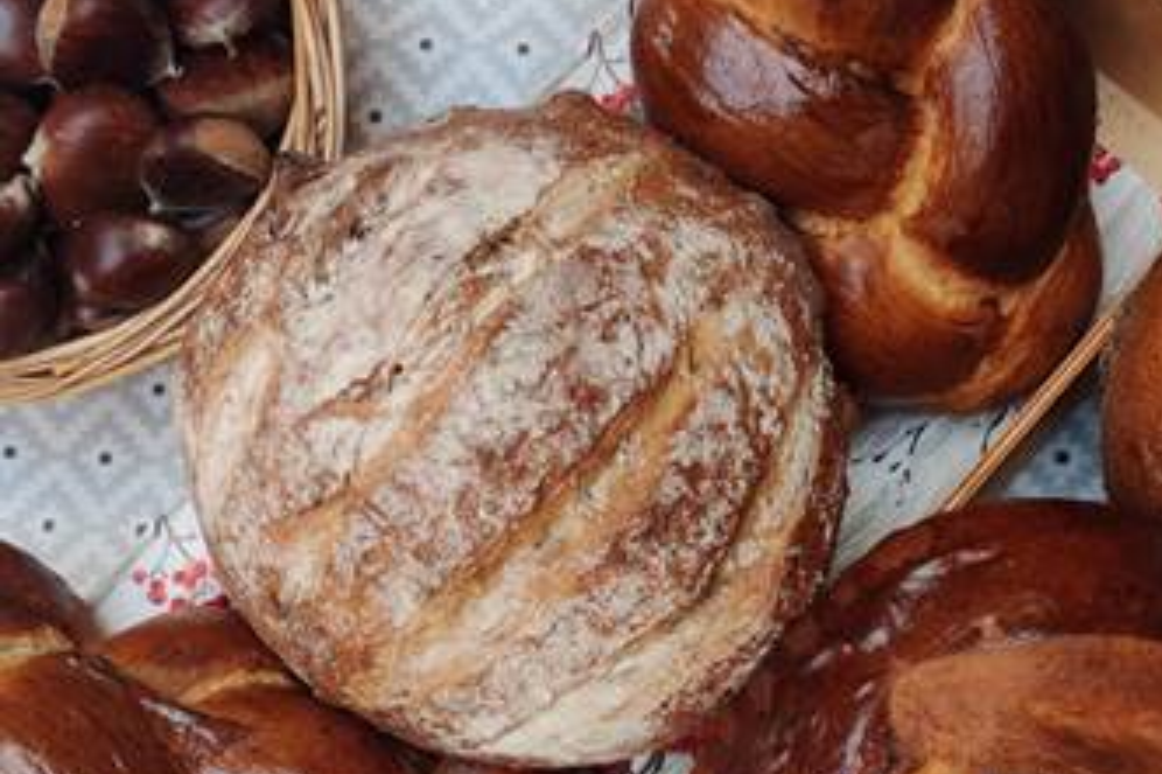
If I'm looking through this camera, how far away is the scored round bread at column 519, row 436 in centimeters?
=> The scored round bread at column 519, row 436 has a depth from the camera of 72.0 centimeters.
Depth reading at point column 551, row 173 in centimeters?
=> In this image, the depth of point column 551, row 173 is roughly 74.2 centimeters.
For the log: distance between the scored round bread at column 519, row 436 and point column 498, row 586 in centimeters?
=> The scored round bread at column 519, row 436 and point column 498, row 586 are 3.7 centimeters apart.
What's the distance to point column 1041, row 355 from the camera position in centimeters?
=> Point column 1041, row 355 appears at a camera distance of 80.6 centimeters.
